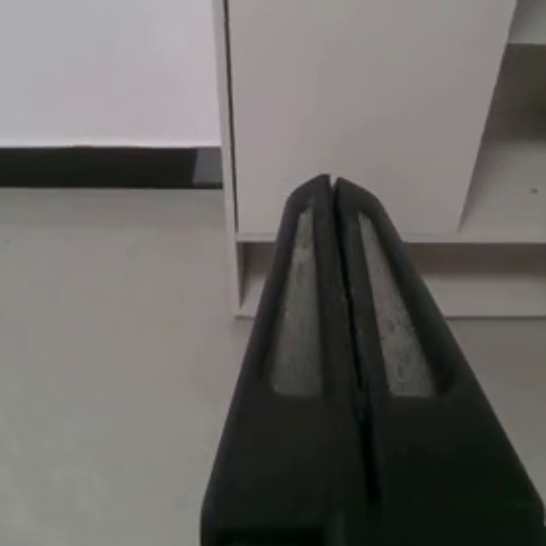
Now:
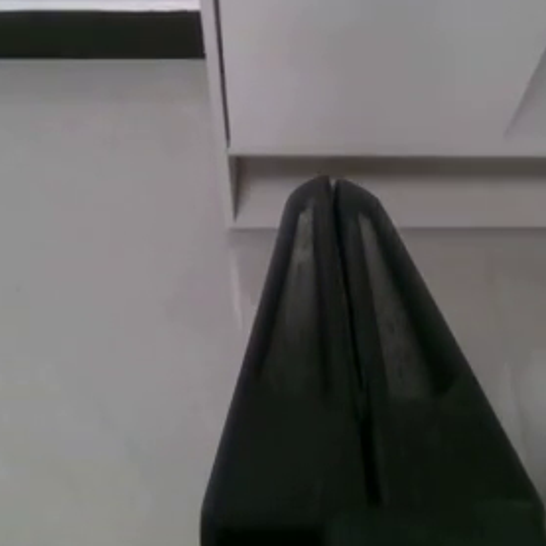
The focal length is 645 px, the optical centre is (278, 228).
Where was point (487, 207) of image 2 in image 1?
[458, 299]
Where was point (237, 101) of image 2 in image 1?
[243, 194]
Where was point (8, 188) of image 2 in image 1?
[47, 286]
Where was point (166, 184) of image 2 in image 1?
[181, 283]
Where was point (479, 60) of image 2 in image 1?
[430, 158]
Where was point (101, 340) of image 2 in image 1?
[121, 407]
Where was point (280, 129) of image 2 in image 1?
[278, 218]
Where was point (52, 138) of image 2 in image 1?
[86, 248]
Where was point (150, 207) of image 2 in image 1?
[167, 301]
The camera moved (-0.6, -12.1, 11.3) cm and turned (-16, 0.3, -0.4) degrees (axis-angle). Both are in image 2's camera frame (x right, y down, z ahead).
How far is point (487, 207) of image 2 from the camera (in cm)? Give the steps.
In image 1: (458, 299)
Lens distortion: small
Without the rotation = (458, 299) rotated by (16, -0.3, 0.4) degrees = (456, 119)
Shift in y = 119 − 207 = -88 px
Pixels from centre = 119 − 228 = -109 px
Depth = (focal length × move down − pixels from centre × move ahead) / shift = (645 × (-12.1) − (-109) × 11.3) / (-88) = (-7804.5 − (-1231.7)) / (-88) = -6572.8 / (-88) = 74.7 cm
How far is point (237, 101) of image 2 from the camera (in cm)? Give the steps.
In image 1: (243, 194)
Lens distortion: small
Without the rotation = (243, 194) rotated by (16, -0.3, 0.4) degrees = (238, 5)
Shift in y = 5 − 101 = -96 px
Pixels from centre = 5 − 228 = -223 px
Depth = (focal length × move down − pixels from centre × move ahead) / shift = (645 × (-12.1) − (-223) × 11.3) / (-96) = (-7804.5 − (-2519.9)) / (-96) = -5284.6 / (-96) = 55.0 cm
